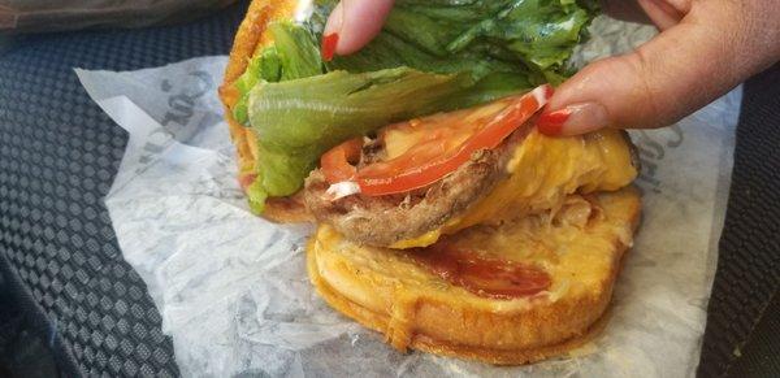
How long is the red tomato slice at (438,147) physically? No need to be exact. 0.06 m
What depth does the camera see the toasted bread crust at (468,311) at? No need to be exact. 0.34 m
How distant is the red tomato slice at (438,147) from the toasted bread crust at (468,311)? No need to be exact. 0.05 m
